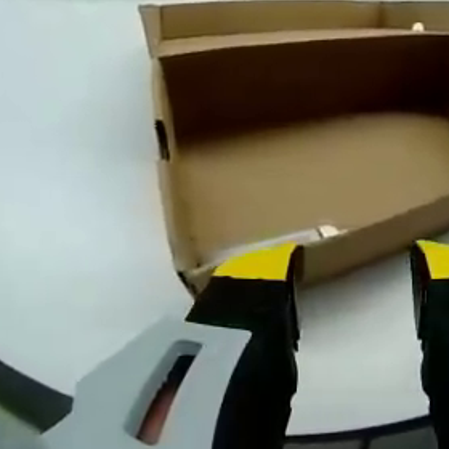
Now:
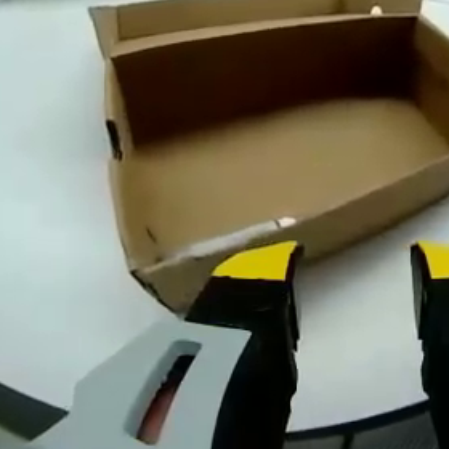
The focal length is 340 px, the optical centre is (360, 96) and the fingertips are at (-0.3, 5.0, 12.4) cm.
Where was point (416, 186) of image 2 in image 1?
out of view
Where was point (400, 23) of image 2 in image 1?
[441, 41]
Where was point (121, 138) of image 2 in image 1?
[168, 139]
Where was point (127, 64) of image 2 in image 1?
[174, 65]
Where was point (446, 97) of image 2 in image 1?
out of view
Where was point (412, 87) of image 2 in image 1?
out of view
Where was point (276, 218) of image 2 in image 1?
[318, 227]
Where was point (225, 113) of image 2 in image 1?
[268, 119]
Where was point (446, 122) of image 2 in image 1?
out of view
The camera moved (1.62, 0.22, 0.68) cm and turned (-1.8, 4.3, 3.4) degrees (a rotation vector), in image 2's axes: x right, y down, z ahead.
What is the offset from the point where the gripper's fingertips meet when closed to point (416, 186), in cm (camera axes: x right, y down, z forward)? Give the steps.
Same point in image 1: out of view, so can't triangulate
Depth ≈ 20.6 cm
Right of the camera ≈ 3.5 cm
Down from the camera ≈ 5.7 cm
From the fingertips = (right, down, depth) - fingertips = (3.5, 5.7, 20.6) - (-0.3, 5.0, 12.4) = (3.8, 0.7, 8.2) cm
If I closed now, would that point be between the fingertips? no
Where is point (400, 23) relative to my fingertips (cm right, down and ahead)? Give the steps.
Same point in image 1: (441, 41)
Lens distortion: too large to triangulate
Depth ≈ 32.8 cm
Right of the camera ≈ 3.9 cm
Down from the camera ≈ -7.2 cm
From the fingertips = (right, down, depth) - fingertips = (3.9, -7.2, 32.8) - (-0.3, 5.0, 12.4) = (4.2, -12.2, 20.4) cm
If I closed now, would that point be between the fingertips? no
